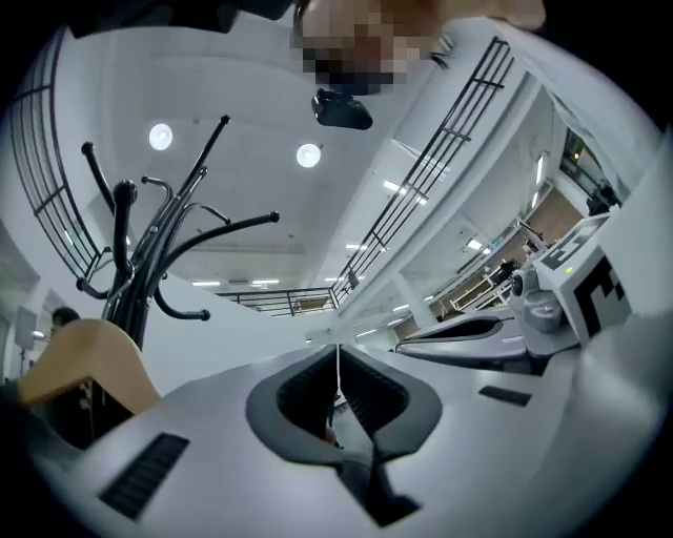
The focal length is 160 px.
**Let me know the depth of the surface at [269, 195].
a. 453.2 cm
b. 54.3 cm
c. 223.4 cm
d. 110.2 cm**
a

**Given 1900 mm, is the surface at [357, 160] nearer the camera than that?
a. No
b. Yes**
a

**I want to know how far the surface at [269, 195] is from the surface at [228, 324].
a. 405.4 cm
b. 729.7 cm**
a

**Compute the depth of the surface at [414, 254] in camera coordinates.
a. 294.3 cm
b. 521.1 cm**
a

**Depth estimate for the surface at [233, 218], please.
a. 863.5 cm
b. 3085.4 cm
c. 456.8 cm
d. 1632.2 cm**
c

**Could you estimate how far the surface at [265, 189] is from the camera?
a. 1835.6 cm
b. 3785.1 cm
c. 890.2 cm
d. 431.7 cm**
d

